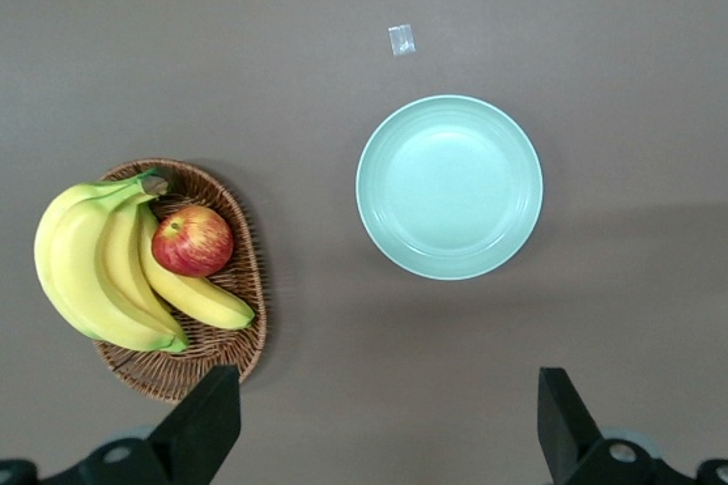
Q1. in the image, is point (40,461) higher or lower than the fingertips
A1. Point (40,461) is lower in the image.

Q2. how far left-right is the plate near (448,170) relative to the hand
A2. Something like 39 millimeters right.

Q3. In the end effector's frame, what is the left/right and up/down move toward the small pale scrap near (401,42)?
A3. Move the gripper 13 millimeters left and 183 millimeters up.

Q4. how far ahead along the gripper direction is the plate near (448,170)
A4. The plate near (448,170): 396 millimeters.

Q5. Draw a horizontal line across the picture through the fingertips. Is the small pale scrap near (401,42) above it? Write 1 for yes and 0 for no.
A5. 1.

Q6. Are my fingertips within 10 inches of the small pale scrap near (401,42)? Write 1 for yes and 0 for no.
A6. 0

